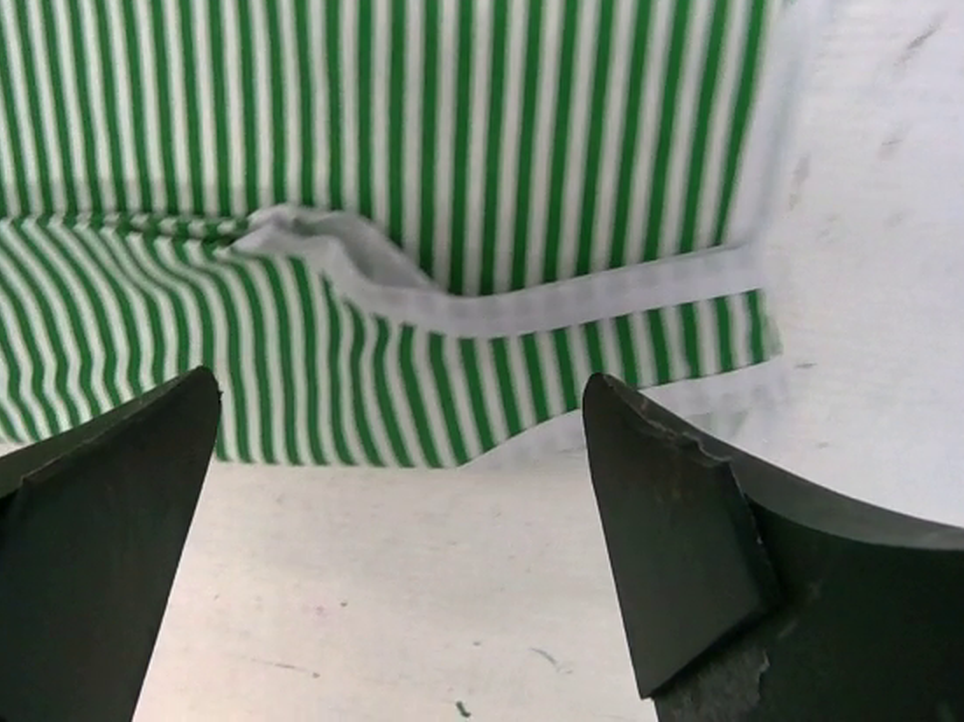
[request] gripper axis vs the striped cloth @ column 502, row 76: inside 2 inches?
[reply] yes
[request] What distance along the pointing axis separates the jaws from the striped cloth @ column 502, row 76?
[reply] roughly 3.8 inches
